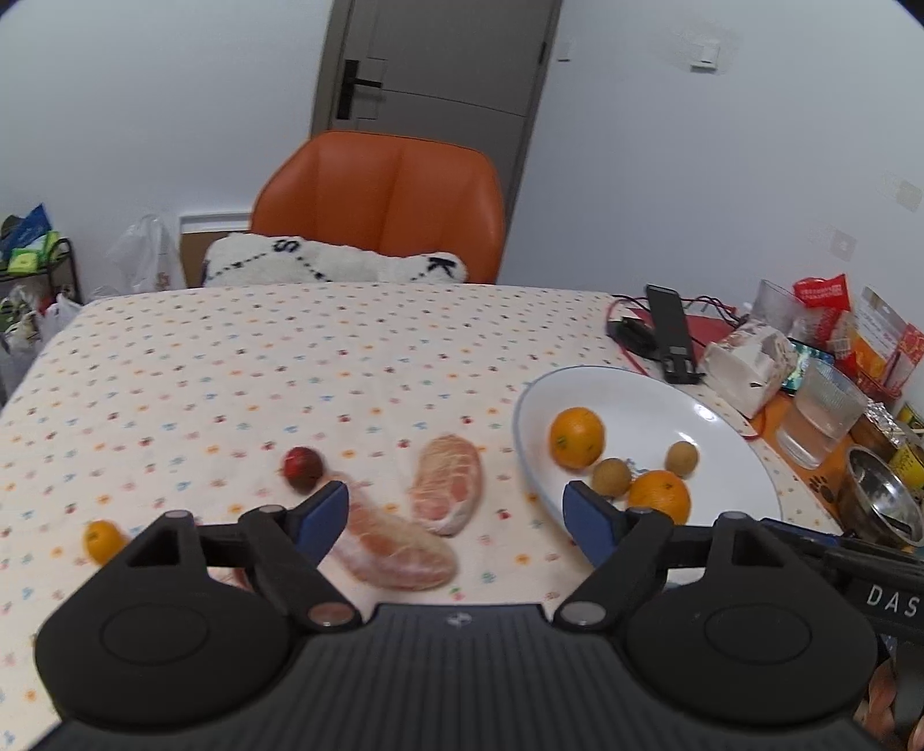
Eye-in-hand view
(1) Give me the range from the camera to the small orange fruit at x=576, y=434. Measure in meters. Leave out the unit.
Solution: 0.268
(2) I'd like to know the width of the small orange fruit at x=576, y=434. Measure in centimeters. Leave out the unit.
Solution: 3.8
